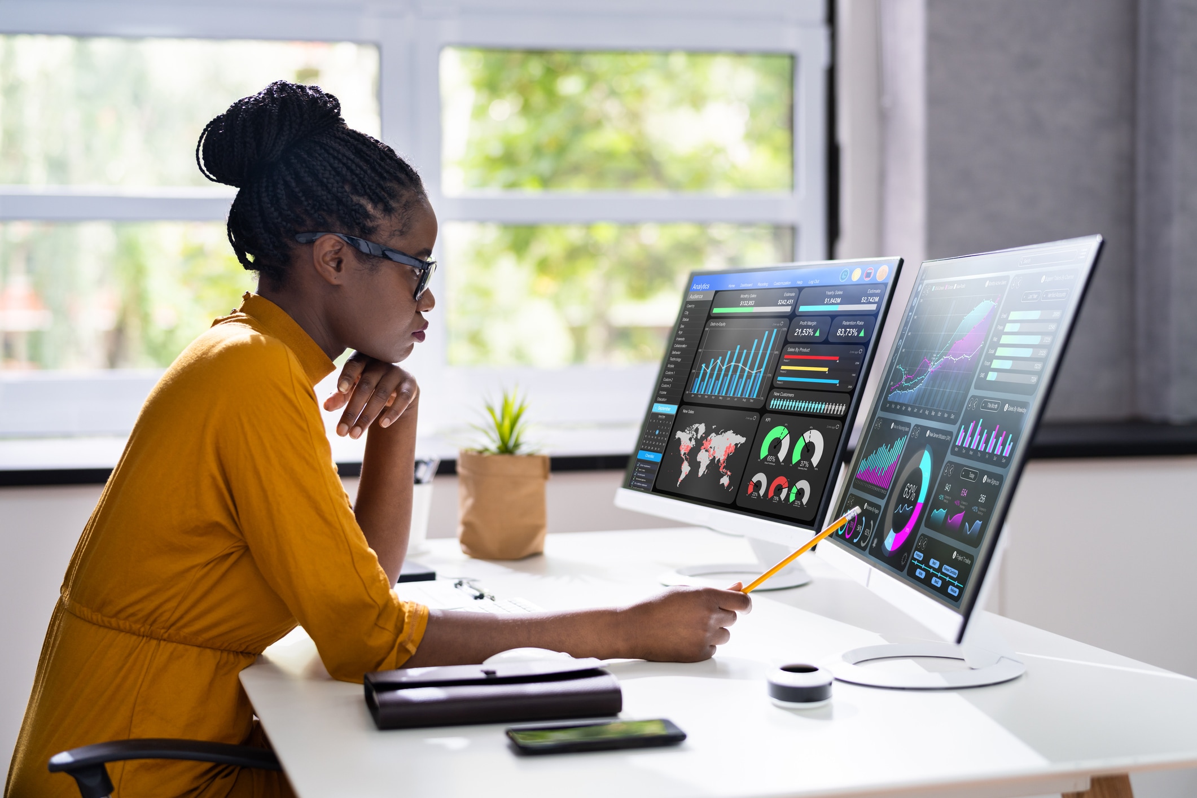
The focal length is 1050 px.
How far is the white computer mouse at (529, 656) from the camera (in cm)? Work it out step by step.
Edges: (482, 662), (574, 658)
Actual size across the view ≈ 10.0 cm
Apparent size = sqrt((574 - 482)^2 + (662 - 658)^2) = 92 px
Distance from the camera = focal length * actual size / apparent size = 1050 * 10.0 / 92 = 114.1 cm
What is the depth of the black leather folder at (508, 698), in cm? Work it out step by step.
Edges: (365, 700), (620, 685)
Actual size across the view ≈ 24.8 cm
Apparent size = sqrt((620 - 365)^2 + (700 - 685)^2) = 255 px
Distance from the camera = focal length * actual size / apparent size = 1050 * 24.8 / 255 = 102.1 cm
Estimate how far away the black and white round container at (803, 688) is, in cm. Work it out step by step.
Edges: (767, 685), (831, 685)
Actual size across the view ≈ 6.5 cm
Apparent size = 831 - 767 = 64 px
Distance from the camera = focal length * actual size / apparent size = 1050 * 6.5 / 64 = 106.6 cm
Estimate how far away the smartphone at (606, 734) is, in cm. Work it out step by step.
Edges: (510, 741), (682, 730)
Actual size across the view ≈ 15.5 cm
Apparent size = sqrt((682 - 510)^2 + (741 - 730)^2) = 172 px
Distance from the camera = focal length * actual size / apparent size = 1050 * 15.5 / 172 = 94.6 cm
